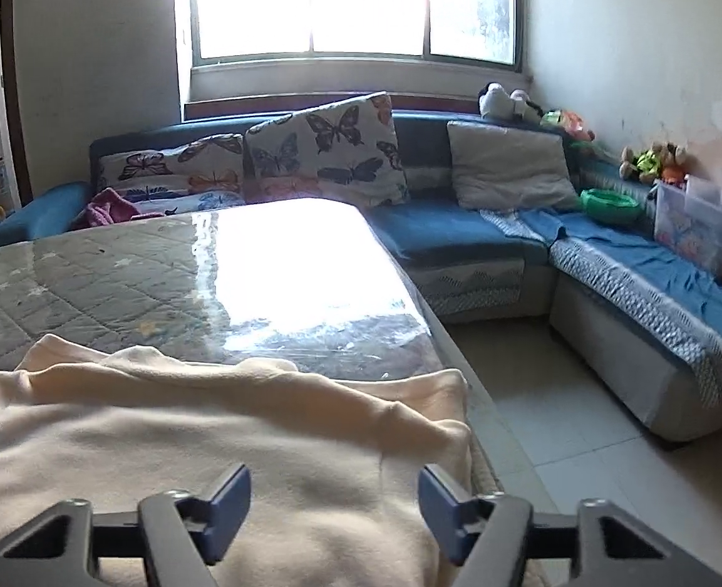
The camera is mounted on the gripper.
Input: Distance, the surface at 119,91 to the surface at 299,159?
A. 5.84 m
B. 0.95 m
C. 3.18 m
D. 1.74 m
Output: B
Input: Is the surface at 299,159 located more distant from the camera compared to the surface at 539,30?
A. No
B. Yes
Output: A
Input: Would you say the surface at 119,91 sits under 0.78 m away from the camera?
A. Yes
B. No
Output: B
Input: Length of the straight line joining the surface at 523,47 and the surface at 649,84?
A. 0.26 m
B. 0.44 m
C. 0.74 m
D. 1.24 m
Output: D
